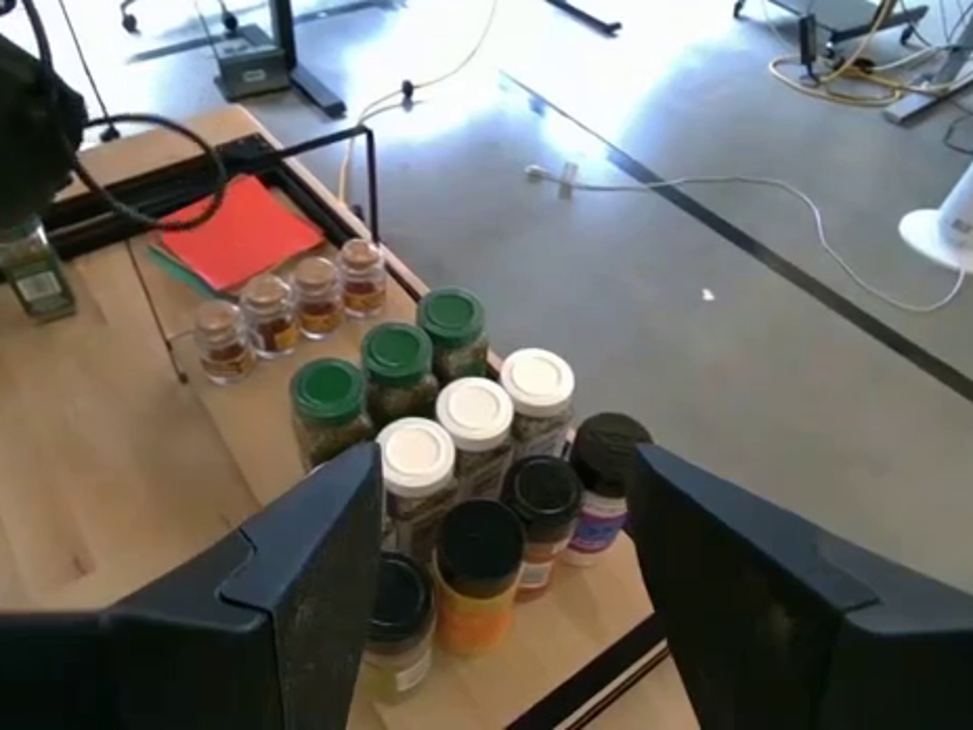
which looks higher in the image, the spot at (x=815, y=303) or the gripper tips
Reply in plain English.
The spot at (x=815, y=303) is higher in the image.
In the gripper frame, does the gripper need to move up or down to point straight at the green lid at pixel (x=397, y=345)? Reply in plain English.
In the gripper's own frame, the vertical direction toward the green lid at pixel (x=397, y=345) is down.
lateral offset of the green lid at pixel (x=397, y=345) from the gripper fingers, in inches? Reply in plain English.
Taken left-right from the claw, the green lid at pixel (x=397, y=345) is located 1.6 in left.
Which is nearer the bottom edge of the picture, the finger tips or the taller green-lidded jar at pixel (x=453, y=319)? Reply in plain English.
The finger tips are nearer the bottom of the picture than the taller green-lidded jar at pixel (x=453, y=319).
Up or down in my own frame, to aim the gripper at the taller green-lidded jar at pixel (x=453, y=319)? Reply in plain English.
To aim directly at the taller green-lidded jar at pixel (x=453, y=319), the end effector must shift, in its own frame, down.
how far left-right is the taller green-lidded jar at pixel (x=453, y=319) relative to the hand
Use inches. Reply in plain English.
The side-to-side move that centers the gripper on the taller green-lidded jar at pixel (x=453, y=319) is 0.2 in left.
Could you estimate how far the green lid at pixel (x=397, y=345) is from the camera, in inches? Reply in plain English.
The distance from the camera to the green lid at pixel (x=397, y=345) is 16.6 in.
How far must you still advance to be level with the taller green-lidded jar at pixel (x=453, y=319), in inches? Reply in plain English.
In the gripper's forward direction, the gap from the tips to the taller green-lidded jar at pixel (x=453, y=319) measures 12.7 in.
